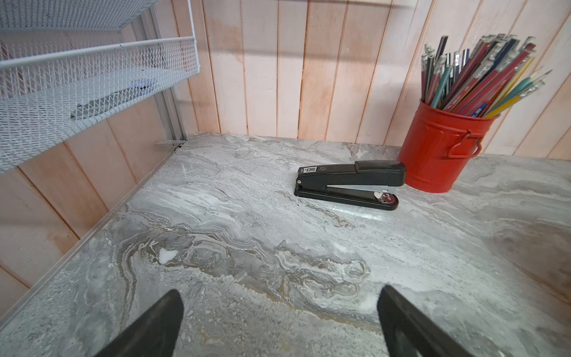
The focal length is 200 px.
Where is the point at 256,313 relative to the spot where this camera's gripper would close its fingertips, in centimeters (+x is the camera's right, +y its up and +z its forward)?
(-2.1, -6.1, 9.1)

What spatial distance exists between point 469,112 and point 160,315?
372mm

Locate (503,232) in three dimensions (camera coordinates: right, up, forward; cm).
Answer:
(29.7, -6.0, 26.5)

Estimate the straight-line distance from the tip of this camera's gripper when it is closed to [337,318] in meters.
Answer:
0.12

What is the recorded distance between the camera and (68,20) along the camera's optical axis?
229mm

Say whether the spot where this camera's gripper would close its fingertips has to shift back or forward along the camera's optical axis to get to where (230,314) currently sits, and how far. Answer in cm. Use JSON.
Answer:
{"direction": "forward", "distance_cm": 9.0}

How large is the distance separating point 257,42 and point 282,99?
0.11 m

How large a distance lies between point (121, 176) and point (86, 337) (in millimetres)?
254

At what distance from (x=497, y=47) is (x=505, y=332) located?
0.876 ft

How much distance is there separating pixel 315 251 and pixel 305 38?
0.35 metres

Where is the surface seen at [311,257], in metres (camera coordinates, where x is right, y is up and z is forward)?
(0.036, -0.079, 0.230)

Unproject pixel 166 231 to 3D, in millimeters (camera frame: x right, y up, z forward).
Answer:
(-143, -56, 252)

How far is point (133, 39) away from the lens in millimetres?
331

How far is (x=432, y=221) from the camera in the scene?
277mm

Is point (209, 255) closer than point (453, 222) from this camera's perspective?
Yes

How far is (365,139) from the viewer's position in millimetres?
464

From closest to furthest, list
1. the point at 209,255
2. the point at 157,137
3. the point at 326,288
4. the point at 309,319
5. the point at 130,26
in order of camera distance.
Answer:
the point at 309,319 < the point at 326,288 < the point at 209,255 < the point at 130,26 < the point at 157,137

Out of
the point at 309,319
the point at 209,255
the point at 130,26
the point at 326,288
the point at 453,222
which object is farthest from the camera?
the point at 130,26

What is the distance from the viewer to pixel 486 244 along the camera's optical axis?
0.818 ft

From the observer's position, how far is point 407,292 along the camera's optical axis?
202 millimetres

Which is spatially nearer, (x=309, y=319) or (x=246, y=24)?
(x=309, y=319)

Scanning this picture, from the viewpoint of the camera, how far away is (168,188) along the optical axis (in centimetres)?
31.6

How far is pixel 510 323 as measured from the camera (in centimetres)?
18.4

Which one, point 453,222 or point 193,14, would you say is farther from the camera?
point 193,14

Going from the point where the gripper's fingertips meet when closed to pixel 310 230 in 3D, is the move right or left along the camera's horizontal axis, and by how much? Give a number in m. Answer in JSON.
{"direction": "right", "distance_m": 0.040}

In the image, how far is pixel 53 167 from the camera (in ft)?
0.83

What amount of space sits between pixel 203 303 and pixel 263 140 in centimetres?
32.2
